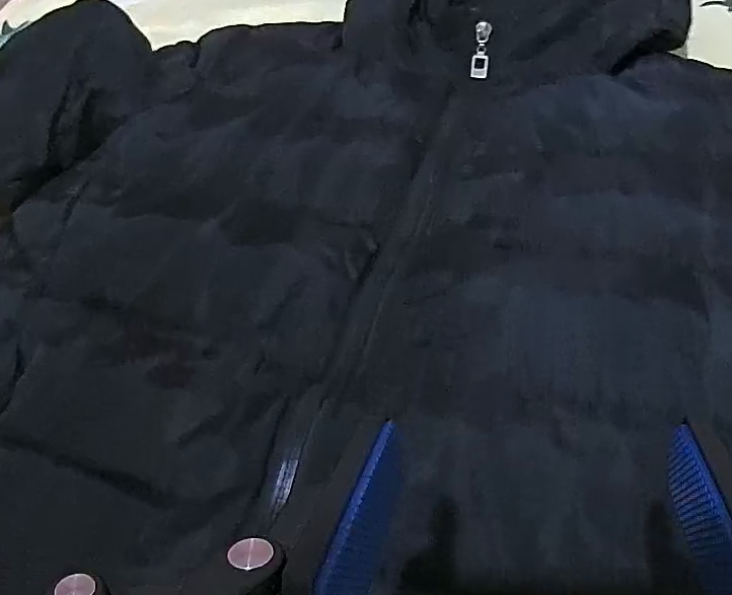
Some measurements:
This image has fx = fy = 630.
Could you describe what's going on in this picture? A dark, padded jacket is spread out and fills nearly the whole view, with a silvery zip pull near its collar. A pale surface peeks out along the top edge. At the bottom are parts of the gripper, including two fingers with ridged blue pads.
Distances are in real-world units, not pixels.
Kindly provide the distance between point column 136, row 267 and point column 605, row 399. 206 mm.
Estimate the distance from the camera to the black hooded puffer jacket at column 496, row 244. 256 mm.
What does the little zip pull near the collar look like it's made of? It looks like shiny, silver-coloured metal.
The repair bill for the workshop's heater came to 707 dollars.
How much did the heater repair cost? The heater repair cost 707 dollars.
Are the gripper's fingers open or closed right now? They're open.
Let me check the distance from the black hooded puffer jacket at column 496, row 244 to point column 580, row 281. 40 mm.
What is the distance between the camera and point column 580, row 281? 233 mm.
